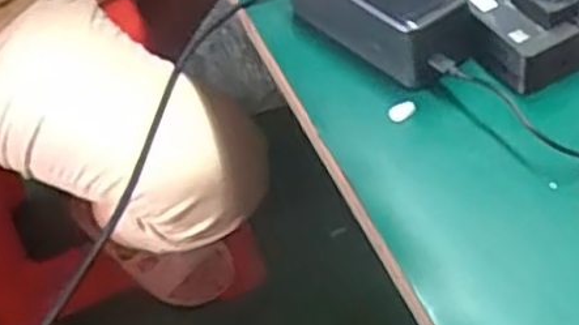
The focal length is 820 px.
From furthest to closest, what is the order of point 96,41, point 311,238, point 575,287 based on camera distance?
point 311,238
point 96,41
point 575,287

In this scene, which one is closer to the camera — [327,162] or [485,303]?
[485,303]

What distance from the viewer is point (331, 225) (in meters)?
1.38

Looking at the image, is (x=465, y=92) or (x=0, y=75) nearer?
(x=465, y=92)

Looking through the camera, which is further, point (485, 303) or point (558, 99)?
point (558, 99)

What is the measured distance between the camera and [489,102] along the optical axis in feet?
1.53

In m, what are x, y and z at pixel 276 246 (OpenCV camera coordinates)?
(-0.020, 0.138, 1.394)

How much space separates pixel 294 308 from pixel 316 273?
0.07m

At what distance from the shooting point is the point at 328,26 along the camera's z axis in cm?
53.7

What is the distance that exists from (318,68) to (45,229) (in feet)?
2.68

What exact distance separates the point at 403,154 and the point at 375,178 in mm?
21

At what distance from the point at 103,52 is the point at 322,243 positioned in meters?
0.62

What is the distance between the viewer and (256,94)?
1648 millimetres

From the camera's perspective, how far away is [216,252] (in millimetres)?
1126

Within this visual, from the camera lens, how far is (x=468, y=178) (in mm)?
446

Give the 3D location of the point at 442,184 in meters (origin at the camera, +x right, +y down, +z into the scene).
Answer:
(0.084, 0.012, 0.447)

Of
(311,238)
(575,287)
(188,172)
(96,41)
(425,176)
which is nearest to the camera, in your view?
(575,287)

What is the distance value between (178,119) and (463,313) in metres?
0.41

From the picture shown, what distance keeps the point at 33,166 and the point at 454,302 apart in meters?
0.54

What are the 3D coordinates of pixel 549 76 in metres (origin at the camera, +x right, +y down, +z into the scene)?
(0.157, -0.052, 0.481)

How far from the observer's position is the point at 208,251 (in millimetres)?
1122

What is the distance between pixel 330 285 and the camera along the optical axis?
4.479 ft

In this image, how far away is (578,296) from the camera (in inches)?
15.17
